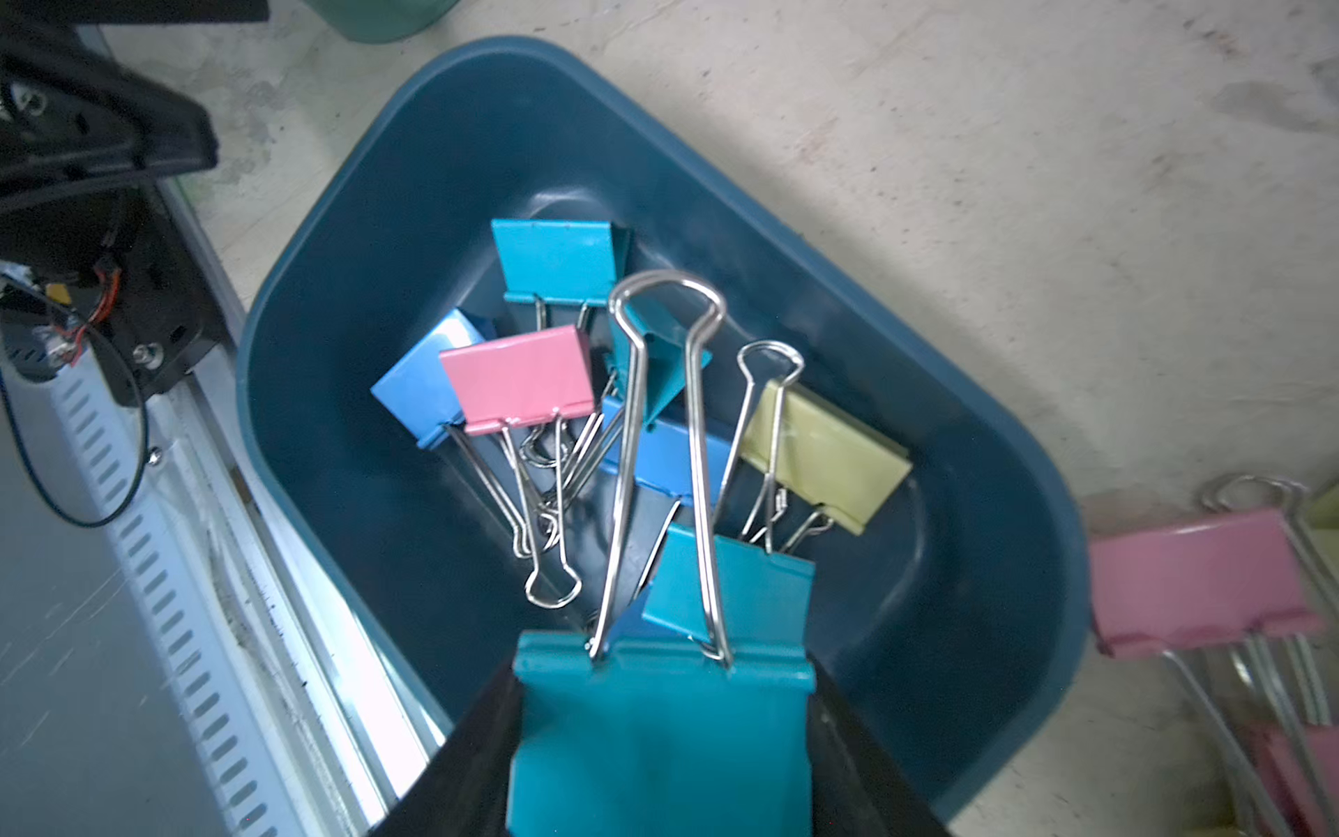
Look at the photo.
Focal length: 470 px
Question: If the robot finishes with the pink clip at [518, 379] and moves on to the yellow clip at [844, 466], is its sideways motion in the image to the right or left?
Options: left | right
Answer: right

Question: An instruction says 'move ___ from the yellow clip at [844, 466] to reach the teal binder clip at [565, 259]' in the camera's view. Which word would make it wrong, left or right?
Options: right | left
Answer: right

